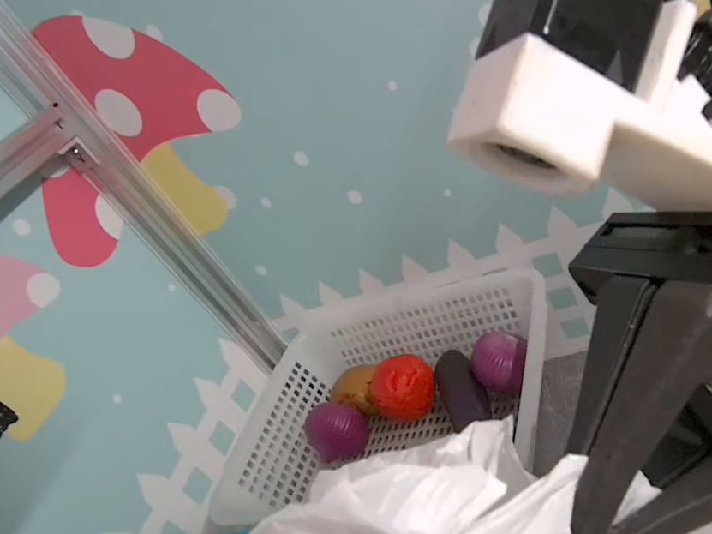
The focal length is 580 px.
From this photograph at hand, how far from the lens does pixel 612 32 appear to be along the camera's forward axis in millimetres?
115

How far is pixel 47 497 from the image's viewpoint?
0.57 m

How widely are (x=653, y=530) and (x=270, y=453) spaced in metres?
0.58

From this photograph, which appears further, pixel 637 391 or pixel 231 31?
pixel 231 31

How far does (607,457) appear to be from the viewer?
5.30 inches

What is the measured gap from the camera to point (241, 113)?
0.62m

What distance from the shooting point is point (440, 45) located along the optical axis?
512mm

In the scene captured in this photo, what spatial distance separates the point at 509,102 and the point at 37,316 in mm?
593

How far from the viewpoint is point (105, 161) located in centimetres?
67.6

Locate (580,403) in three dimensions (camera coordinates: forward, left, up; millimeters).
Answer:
(151, -64, -36)

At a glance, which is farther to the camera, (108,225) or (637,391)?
(108,225)

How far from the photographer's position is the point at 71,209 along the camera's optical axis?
0.66 metres

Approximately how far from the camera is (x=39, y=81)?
640mm

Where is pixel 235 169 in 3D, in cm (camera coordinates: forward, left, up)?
(66.2, 11.9, 9.5)

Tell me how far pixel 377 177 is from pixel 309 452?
32.0 centimetres

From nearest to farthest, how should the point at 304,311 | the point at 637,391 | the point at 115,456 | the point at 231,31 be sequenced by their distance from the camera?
the point at 637,391 → the point at 231,31 → the point at 115,456 → the point at 304,311

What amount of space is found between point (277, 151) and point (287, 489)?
1.145 feet

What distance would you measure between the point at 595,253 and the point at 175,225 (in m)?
0.61

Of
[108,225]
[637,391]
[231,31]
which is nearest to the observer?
[637,391]

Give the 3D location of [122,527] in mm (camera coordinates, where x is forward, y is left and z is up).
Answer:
(609, 218, -239)

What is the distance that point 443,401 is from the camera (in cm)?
63.3

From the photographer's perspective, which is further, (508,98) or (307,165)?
(307,165)

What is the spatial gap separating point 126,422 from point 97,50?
341 mm
